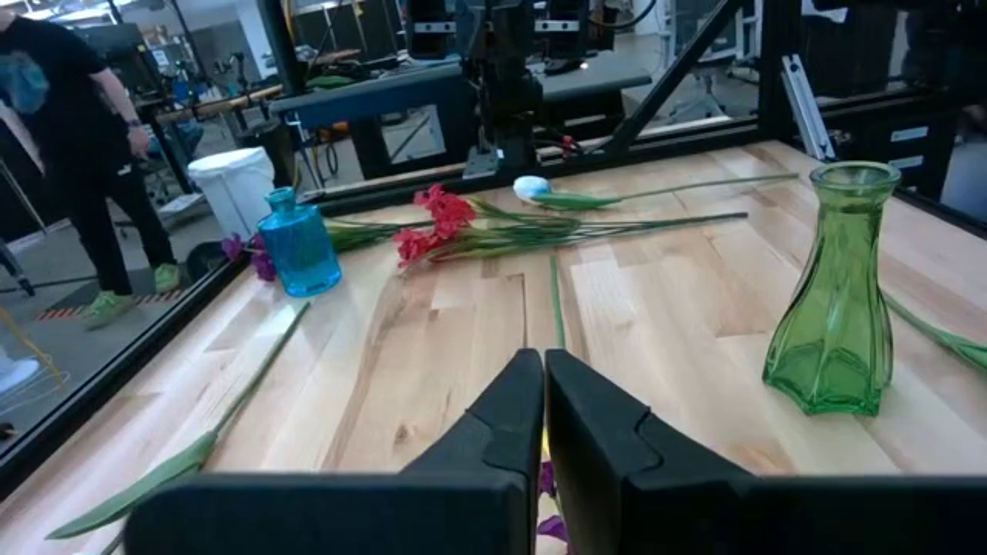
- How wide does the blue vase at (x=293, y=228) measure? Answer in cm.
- ~6.0 centimeters
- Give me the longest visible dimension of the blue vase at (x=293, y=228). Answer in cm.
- ~11.4 centimeters
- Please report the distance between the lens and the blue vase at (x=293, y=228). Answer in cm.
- ~50.6 centimeters
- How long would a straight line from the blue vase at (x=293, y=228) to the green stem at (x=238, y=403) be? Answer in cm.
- ~19.2 centimeters
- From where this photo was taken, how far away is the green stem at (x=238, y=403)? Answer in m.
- ~0.382 meters
